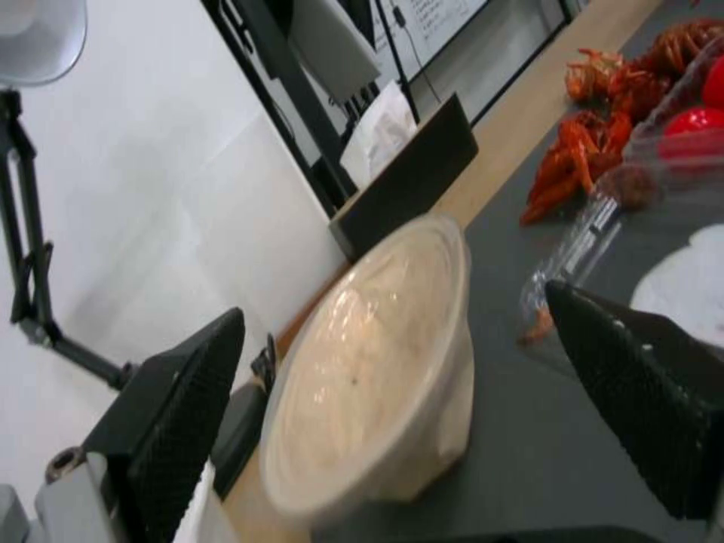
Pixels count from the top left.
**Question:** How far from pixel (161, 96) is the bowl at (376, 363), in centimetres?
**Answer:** approximately 45.5 cm

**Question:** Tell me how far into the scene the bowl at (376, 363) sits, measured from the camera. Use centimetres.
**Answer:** approximately 27.4 cm

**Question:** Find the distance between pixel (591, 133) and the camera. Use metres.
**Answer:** approximately 0.286 m

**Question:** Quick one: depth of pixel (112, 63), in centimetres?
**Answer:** approximately 50.0 cm

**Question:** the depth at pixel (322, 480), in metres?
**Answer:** approximately 0.156 m

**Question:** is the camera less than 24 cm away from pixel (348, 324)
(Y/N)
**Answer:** N

